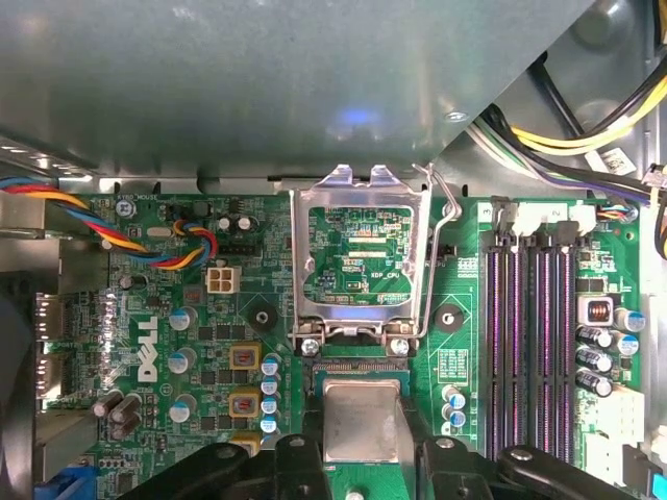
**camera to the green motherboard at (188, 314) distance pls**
That's 160 mm.

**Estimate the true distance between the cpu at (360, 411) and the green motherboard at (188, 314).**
Roughly 77 mm.

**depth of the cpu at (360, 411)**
Roughly 160 mm from the viewpoint.

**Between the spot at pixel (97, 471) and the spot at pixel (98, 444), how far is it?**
11 mm or so.

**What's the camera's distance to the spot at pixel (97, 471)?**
Approximately 163 mm.

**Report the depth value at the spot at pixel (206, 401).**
About 164 mm from the camera.

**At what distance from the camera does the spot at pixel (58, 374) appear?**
I'd estimate 160 mm.

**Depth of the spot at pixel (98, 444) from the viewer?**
The camera is 163 mm from the spot at pixel (98, 444).

